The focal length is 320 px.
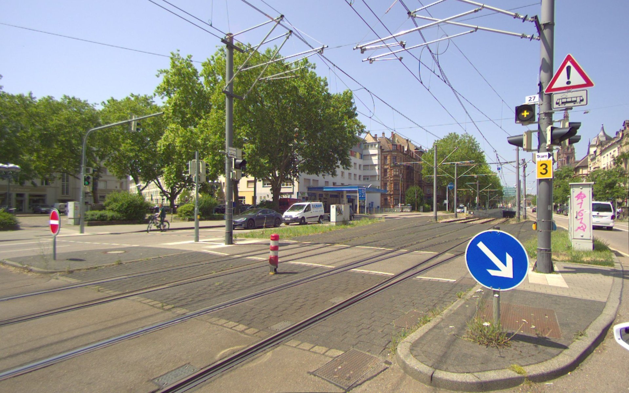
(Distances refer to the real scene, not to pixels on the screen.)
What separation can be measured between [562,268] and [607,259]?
8.07ft

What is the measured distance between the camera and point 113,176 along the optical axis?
73.5m

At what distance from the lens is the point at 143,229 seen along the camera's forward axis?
18545 mm

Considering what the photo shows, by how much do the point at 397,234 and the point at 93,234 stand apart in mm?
14285

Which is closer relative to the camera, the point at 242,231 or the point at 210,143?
the point at 242,231

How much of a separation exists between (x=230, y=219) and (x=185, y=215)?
965 centimetres

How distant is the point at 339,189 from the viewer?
7256cm

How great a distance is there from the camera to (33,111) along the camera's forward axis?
42966mm

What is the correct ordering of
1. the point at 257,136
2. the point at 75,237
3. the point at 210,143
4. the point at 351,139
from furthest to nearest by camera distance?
the point at 351,139, the point at 210,143, the point at 257,136, the point at 75,237

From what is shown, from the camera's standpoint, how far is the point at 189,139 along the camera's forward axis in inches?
1386

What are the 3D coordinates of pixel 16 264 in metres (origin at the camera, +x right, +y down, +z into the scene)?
(-6.83, 1.44, 7.33)

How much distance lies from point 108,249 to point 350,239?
807cm

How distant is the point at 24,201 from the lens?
197 feet

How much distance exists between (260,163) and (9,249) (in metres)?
24.8

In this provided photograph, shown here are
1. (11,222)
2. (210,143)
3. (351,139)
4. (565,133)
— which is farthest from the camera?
(351,139)

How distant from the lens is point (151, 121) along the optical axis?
1916 inches

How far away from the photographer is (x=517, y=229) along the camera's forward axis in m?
18.3

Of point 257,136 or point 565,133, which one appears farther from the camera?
point 257,136

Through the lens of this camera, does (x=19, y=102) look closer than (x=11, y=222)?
No

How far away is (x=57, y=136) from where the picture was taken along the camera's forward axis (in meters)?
46.6

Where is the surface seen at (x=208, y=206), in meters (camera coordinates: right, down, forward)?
(-10.53, 0.75, 31.26)

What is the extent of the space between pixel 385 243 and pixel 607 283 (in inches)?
243

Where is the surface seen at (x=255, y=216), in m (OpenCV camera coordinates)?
(-4.29, 1.18, 22.41)
